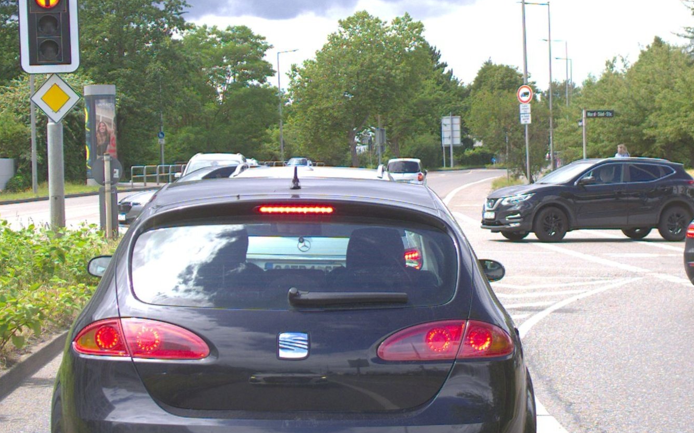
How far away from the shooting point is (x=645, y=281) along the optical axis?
22.8m

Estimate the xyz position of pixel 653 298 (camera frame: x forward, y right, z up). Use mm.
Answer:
(20348, 3463, -923)

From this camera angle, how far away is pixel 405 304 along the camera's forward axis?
6527 millimetres

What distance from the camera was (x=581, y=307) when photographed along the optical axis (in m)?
19.0

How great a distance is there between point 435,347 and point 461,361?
0.29 metres

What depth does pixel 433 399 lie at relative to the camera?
5.88m

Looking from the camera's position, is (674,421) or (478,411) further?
(674,421)

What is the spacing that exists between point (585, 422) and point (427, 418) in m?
4.91

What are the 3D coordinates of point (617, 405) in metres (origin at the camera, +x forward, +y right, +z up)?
(11.42, 1.72, -1.19)

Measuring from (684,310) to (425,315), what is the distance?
517 inches

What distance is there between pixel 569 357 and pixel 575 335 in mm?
1916

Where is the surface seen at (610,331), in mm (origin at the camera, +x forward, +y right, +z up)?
(16498, 2424, -1046)

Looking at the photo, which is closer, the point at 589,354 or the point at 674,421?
the point at 674,421

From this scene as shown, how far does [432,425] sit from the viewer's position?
5.87 meters

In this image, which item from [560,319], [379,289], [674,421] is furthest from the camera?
[560,319]

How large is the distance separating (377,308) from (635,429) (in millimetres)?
4329

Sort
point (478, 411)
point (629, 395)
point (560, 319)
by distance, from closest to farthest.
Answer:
1. point (478, 411)
2. point (629, 395)
3. point (560, 319)

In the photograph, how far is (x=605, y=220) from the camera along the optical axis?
1341 inches

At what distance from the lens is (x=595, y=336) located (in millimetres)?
15922

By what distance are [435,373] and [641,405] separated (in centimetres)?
576

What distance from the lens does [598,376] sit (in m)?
13.0

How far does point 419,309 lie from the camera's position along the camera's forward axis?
6494 millimetres

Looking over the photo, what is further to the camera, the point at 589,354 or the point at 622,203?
the point at 622,203
